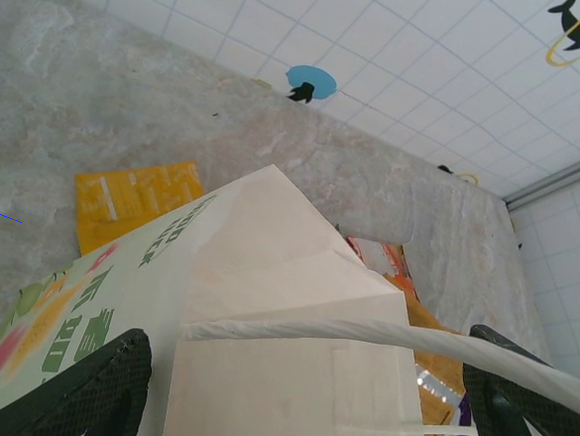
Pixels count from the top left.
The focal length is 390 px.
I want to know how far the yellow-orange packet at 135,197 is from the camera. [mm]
390 millimetres

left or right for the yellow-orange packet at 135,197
left

